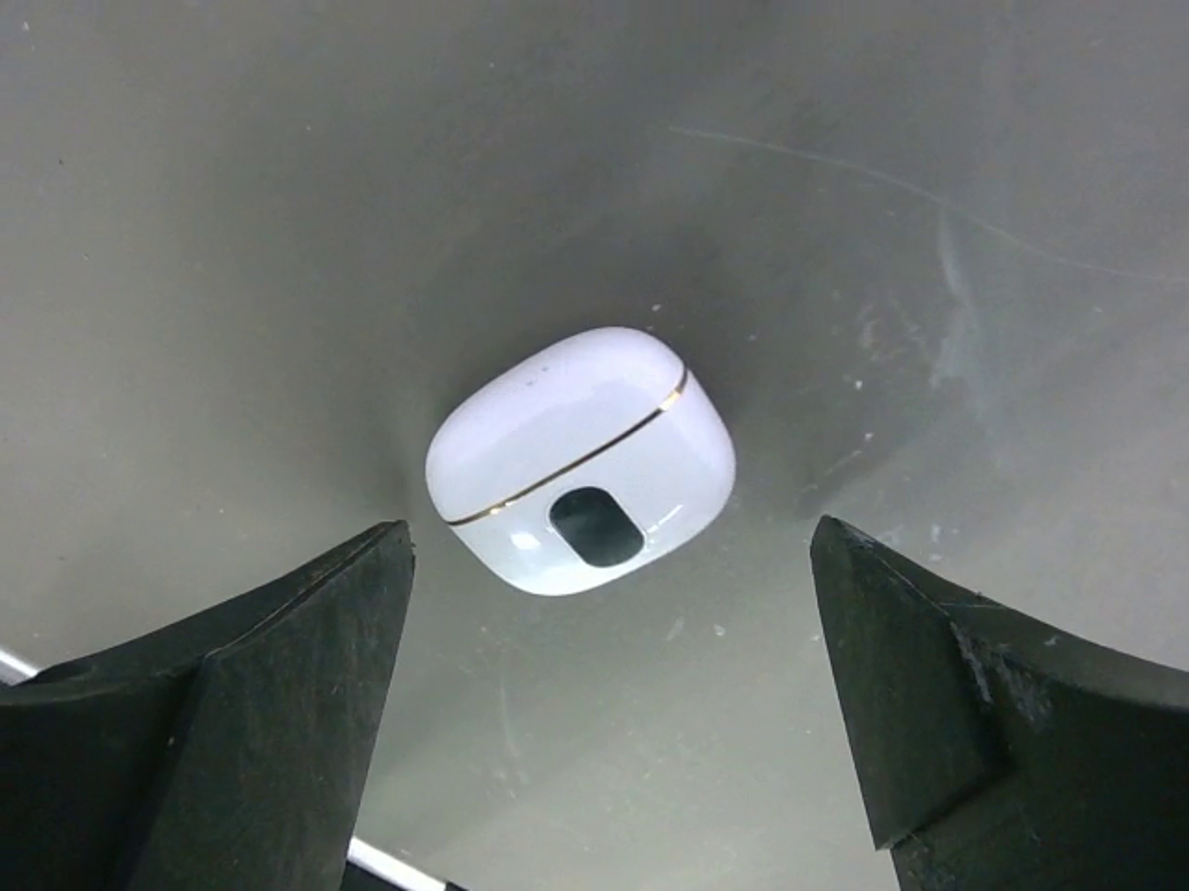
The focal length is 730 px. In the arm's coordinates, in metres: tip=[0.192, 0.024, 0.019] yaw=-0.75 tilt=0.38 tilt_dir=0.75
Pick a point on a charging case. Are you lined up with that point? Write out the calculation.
Charging case: pixel (587, 463)
Spot straight below the gripper: (608, 539)
Offset right in the image ≈ -0.005 m
Offset up in the image ≈ 0.027 m
Image right, in the arm's axes = (cos(yaw), sin(yaw)) = (cos(-0.75), sin(-0.75)) = (0.732, -0.682)
Image up, in the arm's axes = (-sin(yaw), cos(yaw)) = (0.682, 0.732)
Move = offset right · image right + offset up · image up = -0.005 · (0.732, -0.682) + 0.027 · (0.682, 0.732) = (0.015, 0.023) m
Goal = tip + move = (0.192, 0.024) + (0.015, 0.023) = (0.207, 0.047) m
Distance to move = √(0.015² + 0.023²) = 0.027 m
Lined up (within 0.02 m)? 0.027 ≥ 0.02, so no
